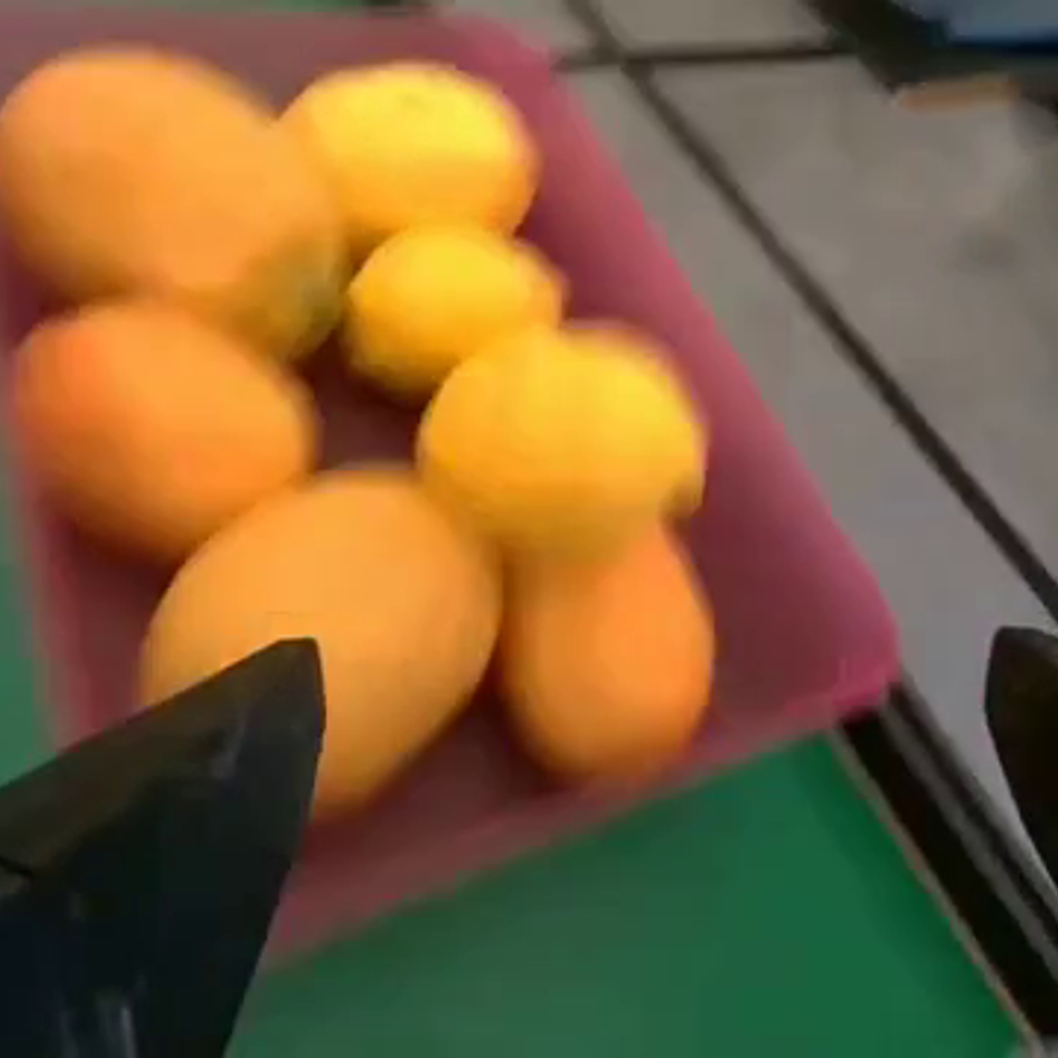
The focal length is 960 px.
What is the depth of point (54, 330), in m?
0.229
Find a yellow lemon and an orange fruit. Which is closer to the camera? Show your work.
Yellow lemon: pixel (454, 289), depth ~ 27.8 cm
Orange fruit: pixel (168, 424), depth ~ 21.5 cm
Compare the depths: 21.5 < 27.8
Closer to the camera: orange fruit
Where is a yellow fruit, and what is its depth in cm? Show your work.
Position in the image: (345, 568)
Edges: (221, 534), (434, 737)
Size in pixels = sqrt((434 - 221)**2 + (737 - 534)**2) = 294 px
Real size ~ 6.3 cm
Distance = focal length * real size / size in pixels = 960 * 6.3 / 294 = 20.6 cm
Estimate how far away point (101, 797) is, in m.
0.069
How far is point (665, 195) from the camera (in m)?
1.901
